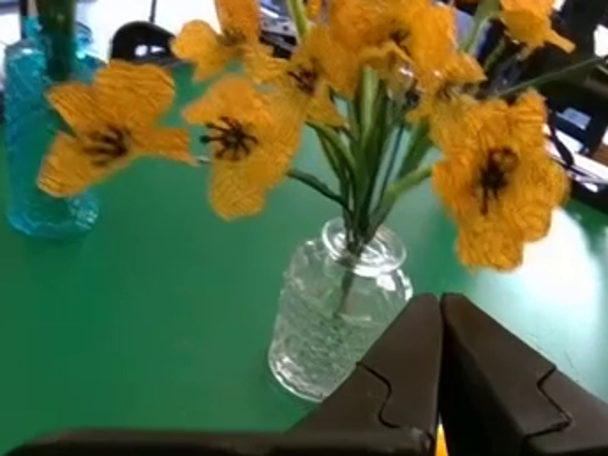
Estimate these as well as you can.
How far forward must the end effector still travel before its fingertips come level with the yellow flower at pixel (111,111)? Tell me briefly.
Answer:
Close to 3.8cm.
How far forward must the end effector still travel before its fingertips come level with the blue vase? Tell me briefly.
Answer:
Close to 25.4cm.
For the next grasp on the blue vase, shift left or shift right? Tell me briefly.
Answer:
Going by the photo, left.
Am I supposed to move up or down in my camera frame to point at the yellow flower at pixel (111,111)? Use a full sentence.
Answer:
Head up to aim at the yellow flower at pixel (111,111).
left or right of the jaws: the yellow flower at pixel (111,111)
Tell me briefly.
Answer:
The yellow flower at pixel (111,111)? left.
